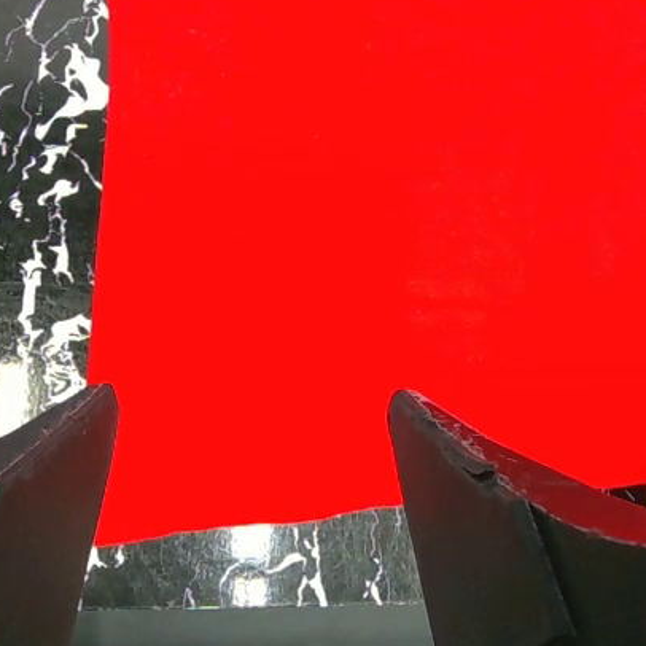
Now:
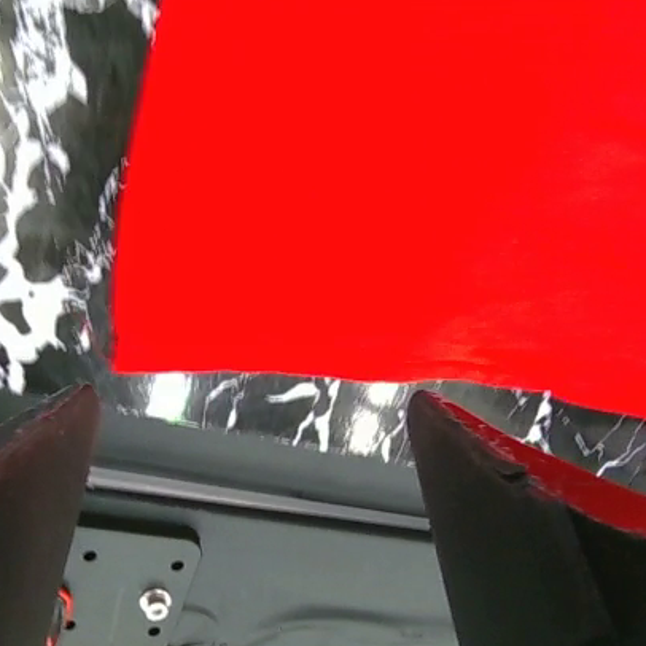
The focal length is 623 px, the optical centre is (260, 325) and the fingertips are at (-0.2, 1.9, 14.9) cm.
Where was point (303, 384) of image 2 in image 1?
[290, 554]
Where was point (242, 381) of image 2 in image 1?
[243, 562]
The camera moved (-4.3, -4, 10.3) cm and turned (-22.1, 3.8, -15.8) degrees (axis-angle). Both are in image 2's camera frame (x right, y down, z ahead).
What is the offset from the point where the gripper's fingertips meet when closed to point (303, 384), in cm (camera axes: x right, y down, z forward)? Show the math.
Match in image 1: (290, 554)
Lens distortion: small
With the camera's turn undone = (290, 554) rotated by (22.1, -3.8, 15.8) degrees = (220, 301)
Disparity in x = 220 - 303 = -83 px
Pixels from centre = 220 - 260 = -40 px
Depth = (focal length * move right - pixels from centre * move ahead) / disparity = (623 * (-4.3) - (-40) * 10.3) / (-83) = (-2678.9 - (-412)) / (-83) = -2266.9 / (-83) = 27.3 cm
Right of the camera = (x - centre x) * depth / focal length = (303 - 260) * 27.3 / 623 = 1.9 cm
Down from the camera = (y - centre y) * depth / focal length = (384 - 325) * 27.3 / 623 = 2.6 cm
From the fingertips = (right, down, depth) - fingertips = (1.9, 2.6, 27.3) - (-0.2, 1.9, 14.9) = (2.1, 0.7, 12.4) cm
Between the fingers? no
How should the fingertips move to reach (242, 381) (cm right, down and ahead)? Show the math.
Match in image 1: (243, 562)
Lens distortion: small
With the camera's turn undone = (243, 562) rotated by (22.1, -3.8, 15.8) degrees = (176, 296)
Disparity in y = 296 - 381 = -85 px
Pixels from centre = 296 - 325 = -29 px
Depth = (focal length * move down - pixels from centre * move ahead) / disparity = (623 * (-4) - (-29) * 10.3) / (-85) = (-2492 - (-298.7)) / (-85) = -2193.3 / (-85) = 25.8 cm
Right of the camera = (x - centre x) * depth / focal length = (242 - 260) * 25.8 / 623 = -0.7 cm
Down from the camera = (y - centre y) * depth / focal length = (381 - 325) * 25.8 / 623 = 2.3 cm
From the fingertips = (right, down, depth) - fingertips = (-0.7, 2.3, 25.8) - (-0.2, 1.9, 14.9) = (-0.5, 0.4, 10.9) cm
Between the fingers? no
